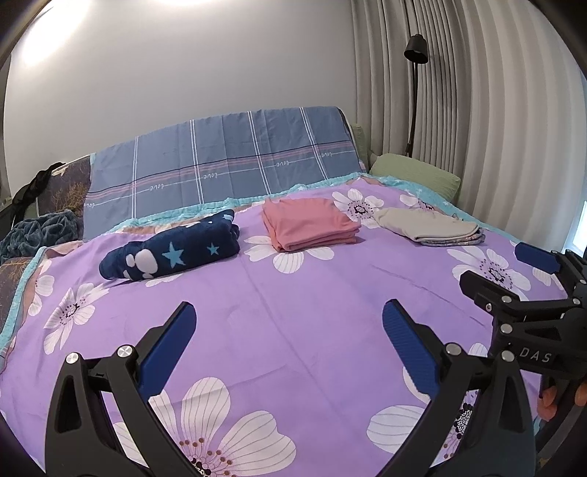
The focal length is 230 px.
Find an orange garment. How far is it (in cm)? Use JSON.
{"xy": [296, 224], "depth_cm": 58.1}
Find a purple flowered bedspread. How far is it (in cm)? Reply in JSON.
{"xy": [290, 378], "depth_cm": 24.1}
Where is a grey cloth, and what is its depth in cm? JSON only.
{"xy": [416, 224], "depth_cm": 53.2}
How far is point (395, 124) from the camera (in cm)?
121.1
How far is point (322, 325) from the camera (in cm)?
30.8
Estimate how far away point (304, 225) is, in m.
0.57
